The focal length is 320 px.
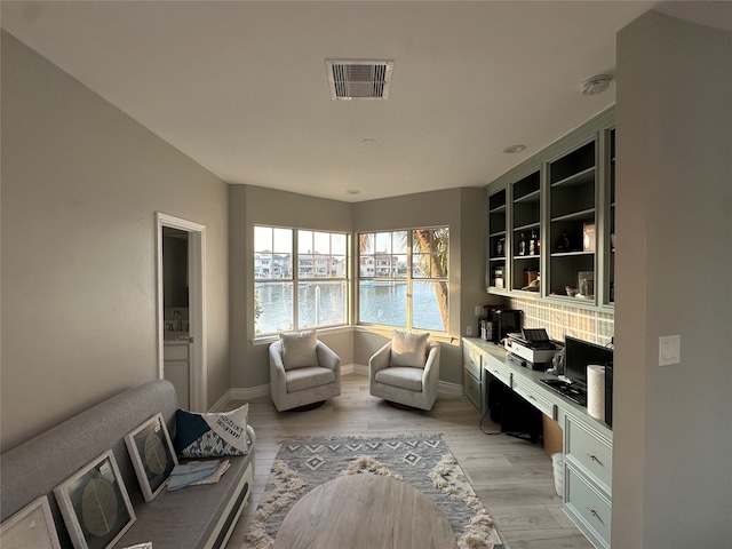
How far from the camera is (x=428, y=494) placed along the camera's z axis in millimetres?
2305

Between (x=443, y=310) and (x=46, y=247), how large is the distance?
3.88 metres

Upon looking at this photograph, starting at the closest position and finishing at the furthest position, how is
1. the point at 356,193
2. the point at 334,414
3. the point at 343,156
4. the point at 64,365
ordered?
1. the point at 64,365
2. the point at 343,156
3. the point at 334,414
4. the point at 356,193

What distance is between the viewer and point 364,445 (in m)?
2.96

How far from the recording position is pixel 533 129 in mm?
2426

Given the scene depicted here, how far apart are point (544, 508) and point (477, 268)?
2599 millimetres

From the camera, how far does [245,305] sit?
4023 mm

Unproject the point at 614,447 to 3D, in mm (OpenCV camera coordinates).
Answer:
(1154, 804, 1490)

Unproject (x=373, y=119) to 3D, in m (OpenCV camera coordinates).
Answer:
(0.05, -1.07, 2.21)

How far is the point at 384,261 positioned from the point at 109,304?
136 inches

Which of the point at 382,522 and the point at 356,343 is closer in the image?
the point at 382,522

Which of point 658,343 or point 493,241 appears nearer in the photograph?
point 658,343

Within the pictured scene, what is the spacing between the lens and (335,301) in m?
4.97

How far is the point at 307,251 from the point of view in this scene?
15.4ft

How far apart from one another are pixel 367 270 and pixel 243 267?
6.08ft

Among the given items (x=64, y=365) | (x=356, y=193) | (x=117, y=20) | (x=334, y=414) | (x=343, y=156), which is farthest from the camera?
(x=356, y=193)

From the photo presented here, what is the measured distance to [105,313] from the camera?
6.51 feet

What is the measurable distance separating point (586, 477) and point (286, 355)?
3010 millimetres

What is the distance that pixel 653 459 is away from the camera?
1368 mm

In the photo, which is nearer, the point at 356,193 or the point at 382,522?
the point at 382,522

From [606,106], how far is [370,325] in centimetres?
377

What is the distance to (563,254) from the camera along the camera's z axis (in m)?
2.55

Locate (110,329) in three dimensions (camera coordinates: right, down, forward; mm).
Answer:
(-1607, 349, 2020)
